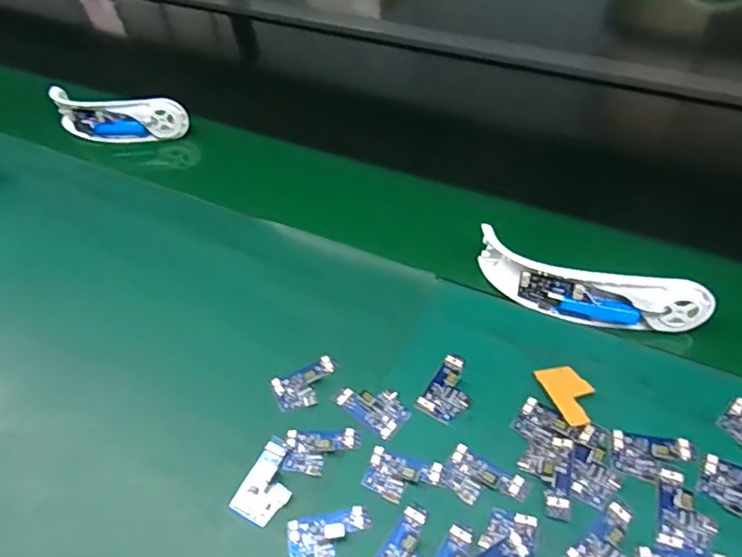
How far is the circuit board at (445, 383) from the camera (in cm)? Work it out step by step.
Opposite edges: (463, 359), (427, 414)
Real span ≈ 5.3 cm
Span in the image = √((463 - 427)² + (414 - 359)²) = 66 px
Focal length ≈ 570 px
Distance from the camera = focal length · real span / span in the image = 570 · 5.3 / 66 = 45.8 cm
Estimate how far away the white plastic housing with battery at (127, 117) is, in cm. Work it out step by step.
Opposite edges: (57, 110), (190, 125)
Real span ≈ 17.0 cm
Span in the image = √((190 - 57)² + (125 - 110)²) = 134 px
Distance from the camera = focal length · real span / span in the image = 570 · 17.0 / 134 = 72.3 cm
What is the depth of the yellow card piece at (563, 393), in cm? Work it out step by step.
Opposite edges: (550, 368), (589, 423)
Real span ≈ 5.3 cm
Span in the image = √((589 - 550)² + (423 - 368)²) = 67 px
Distance from the camera = focal length · real span / span in the image = 570 · 5.3 / 67 = 45.1 cm
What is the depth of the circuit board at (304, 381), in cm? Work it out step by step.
Opposite edges: (273, 395), (336, 366)
Real span ≈ 5.8 cm
Span in the image = √((336 - 273)² + (395 - 366)²) = 69 px
Distance from the camera = focal length · real span / span in the image = 570 · 5.8 / 69 = 47.9 cm
